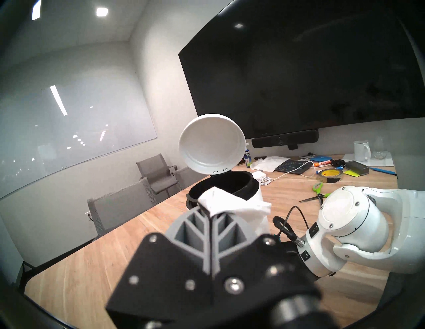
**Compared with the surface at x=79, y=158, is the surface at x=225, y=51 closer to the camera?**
yes

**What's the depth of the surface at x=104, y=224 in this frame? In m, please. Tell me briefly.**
Somewhere near 1.021 m.

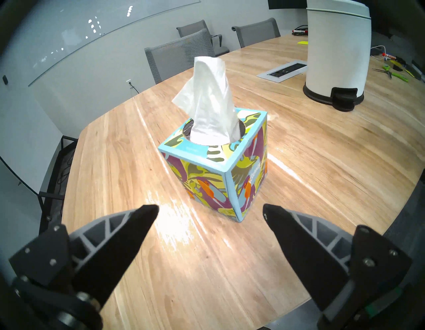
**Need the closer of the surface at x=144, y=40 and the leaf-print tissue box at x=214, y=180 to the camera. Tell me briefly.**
That would be the leaf-print tissue box at x=214, y=180.

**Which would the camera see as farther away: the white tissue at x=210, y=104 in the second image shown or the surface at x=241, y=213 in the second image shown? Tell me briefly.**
The surface at x=241, y=213 in the second image shown is further.

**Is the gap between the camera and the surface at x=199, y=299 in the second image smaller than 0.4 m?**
yes

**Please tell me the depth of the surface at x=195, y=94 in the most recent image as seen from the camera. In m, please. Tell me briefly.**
Somewhere near 0.180 m.

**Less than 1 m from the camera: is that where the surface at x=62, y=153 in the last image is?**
no

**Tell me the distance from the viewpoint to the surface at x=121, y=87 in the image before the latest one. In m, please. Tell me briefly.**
It's about 2.454 m away.

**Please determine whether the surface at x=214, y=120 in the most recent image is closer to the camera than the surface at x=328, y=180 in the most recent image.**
yes

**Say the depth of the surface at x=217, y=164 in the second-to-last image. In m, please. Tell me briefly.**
The surface at x=217, y=164 in the second-to-last image sits about 0.480 m away.

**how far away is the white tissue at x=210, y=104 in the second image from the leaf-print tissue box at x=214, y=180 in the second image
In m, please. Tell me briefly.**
I'd say 0.084 m.

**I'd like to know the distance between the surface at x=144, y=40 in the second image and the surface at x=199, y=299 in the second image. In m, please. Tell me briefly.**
Looks like 2.787 m.

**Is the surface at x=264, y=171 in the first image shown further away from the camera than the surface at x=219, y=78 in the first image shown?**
no

